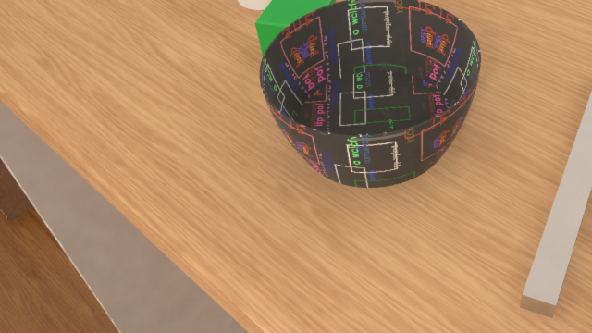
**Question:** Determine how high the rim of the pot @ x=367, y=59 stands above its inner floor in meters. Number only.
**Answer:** 0.051

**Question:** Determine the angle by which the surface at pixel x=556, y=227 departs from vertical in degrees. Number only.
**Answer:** 90

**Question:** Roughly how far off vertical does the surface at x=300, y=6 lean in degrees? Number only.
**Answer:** 90

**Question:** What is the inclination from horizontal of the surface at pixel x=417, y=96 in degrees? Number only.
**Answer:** 0

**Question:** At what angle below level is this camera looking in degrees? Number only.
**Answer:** 46

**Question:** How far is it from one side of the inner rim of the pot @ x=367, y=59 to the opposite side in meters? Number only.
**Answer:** 0.126

